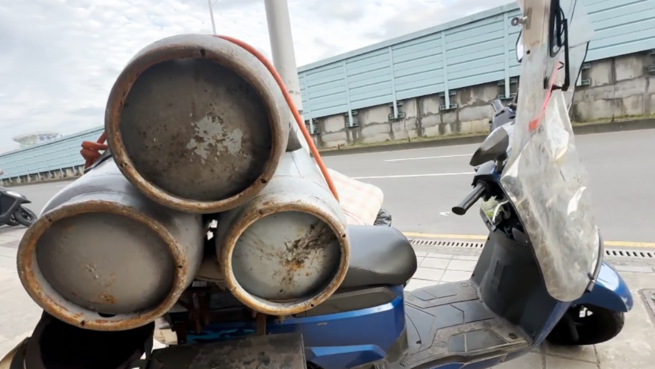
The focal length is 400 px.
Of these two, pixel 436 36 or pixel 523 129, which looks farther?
pixel 436 36

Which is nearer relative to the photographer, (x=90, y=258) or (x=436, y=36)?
(x=90, y=258)

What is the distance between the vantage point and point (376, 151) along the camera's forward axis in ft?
42.0

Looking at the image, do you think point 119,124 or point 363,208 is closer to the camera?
point 119,124

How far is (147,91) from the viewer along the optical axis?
767 millimetres

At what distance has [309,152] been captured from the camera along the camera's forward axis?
4.24 feet

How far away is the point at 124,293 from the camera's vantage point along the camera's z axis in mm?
895

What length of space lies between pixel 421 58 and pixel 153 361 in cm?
1242

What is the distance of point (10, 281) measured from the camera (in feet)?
13.7

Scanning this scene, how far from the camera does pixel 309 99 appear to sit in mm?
14922

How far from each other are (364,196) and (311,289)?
7.12 ft

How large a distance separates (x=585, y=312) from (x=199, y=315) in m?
2.06

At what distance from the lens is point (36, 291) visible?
834 millimetres

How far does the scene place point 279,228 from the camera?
92cm

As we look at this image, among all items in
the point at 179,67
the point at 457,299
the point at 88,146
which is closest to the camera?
the point at 179,67

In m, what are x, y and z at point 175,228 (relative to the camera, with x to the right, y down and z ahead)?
(-0.33, 0.10, 0.87)

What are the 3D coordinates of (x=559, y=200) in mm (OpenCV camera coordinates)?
(882, 60, 1505)

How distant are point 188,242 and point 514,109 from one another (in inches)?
69.7

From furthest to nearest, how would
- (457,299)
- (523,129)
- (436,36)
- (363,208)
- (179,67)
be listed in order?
1. (436,36)
2. (363,208)
3. (457,299)
4. (523,129)
5. (179,67)

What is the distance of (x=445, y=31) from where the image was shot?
1167cm

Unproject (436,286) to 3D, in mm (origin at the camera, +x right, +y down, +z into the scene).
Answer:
(613, 569, 2223)

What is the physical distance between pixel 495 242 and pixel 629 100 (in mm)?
10144

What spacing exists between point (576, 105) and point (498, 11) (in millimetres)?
3172
